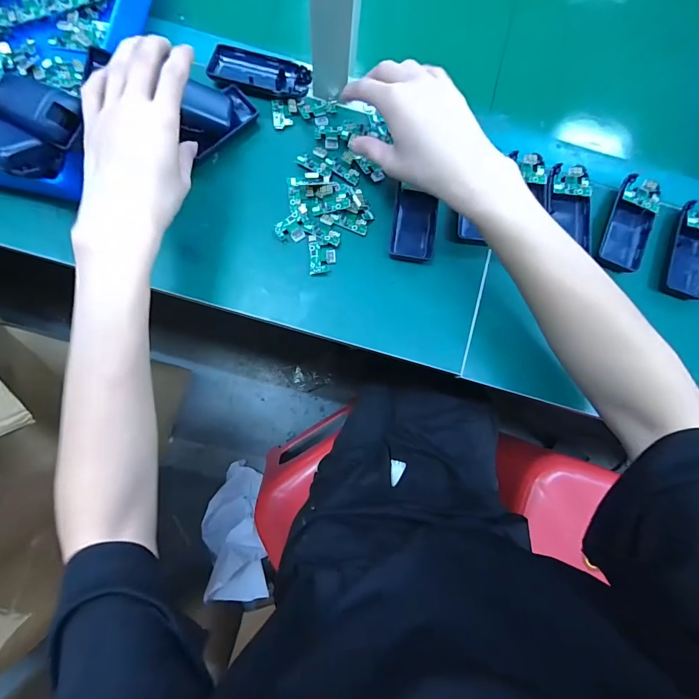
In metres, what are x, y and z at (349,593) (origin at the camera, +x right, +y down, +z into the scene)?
(0.000, 0.237, 0.344)

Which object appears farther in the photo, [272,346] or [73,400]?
[272,346]

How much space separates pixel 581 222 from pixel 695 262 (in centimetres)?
13.0

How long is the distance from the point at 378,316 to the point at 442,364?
82mm

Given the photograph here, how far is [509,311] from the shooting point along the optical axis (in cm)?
37.8

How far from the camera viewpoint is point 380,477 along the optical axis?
465 millimetres

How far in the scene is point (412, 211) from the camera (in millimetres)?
367

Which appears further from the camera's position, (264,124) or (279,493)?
(279,493)

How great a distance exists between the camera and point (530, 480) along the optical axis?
0.63 metres

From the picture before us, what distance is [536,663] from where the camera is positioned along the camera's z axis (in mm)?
233

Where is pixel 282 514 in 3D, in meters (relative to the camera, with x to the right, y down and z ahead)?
(-0.112, 0.277, 0.596)

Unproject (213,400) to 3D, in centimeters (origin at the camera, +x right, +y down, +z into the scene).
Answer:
(-41.1, 15.4, 107.6)

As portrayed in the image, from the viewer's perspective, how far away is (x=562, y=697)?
21.5cm

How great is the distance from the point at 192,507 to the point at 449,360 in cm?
104.6

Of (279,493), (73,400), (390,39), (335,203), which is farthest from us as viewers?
(390,39)

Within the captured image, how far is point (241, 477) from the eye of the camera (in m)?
1.01

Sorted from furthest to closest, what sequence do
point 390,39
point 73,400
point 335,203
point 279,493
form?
point 390,39, point 279,493, point 335,203, point 73,400

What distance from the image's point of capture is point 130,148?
26.0 cm

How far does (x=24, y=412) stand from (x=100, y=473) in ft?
0.58

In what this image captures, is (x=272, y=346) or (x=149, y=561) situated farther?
(x=272, y=346)

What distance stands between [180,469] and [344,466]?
2.700ft

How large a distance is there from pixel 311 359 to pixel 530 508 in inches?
26.29

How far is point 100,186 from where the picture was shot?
258 mm
